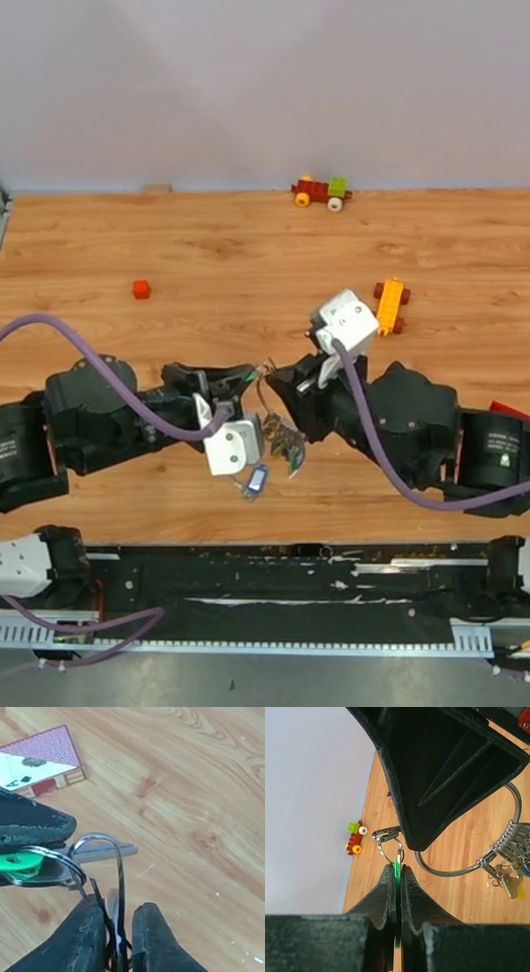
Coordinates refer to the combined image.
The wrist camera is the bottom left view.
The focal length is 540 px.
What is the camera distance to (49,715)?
62.7 centimetres

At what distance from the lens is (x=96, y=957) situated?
0.329ft

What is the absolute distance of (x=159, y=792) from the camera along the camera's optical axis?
0.56m

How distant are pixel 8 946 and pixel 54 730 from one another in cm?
23.7

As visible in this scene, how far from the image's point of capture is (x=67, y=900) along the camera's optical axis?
1.677 feet

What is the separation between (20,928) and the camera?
1.647ft

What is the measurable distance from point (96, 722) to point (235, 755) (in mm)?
161

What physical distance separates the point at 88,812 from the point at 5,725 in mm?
162

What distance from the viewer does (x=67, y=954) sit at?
0.326ft

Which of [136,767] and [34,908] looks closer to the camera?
[34,908]

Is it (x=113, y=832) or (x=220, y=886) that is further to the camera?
(x=113, y=832)

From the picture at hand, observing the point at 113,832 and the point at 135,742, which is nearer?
the point at 113,832

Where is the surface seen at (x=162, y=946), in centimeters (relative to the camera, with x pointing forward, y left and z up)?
(10.2, -0.6, -2.0)

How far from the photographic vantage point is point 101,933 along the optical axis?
0.373ft

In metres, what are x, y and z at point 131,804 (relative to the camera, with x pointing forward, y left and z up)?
(0.555, 0.000, 0.035)

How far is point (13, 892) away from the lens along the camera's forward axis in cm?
52.2

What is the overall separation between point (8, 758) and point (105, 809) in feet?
0.39
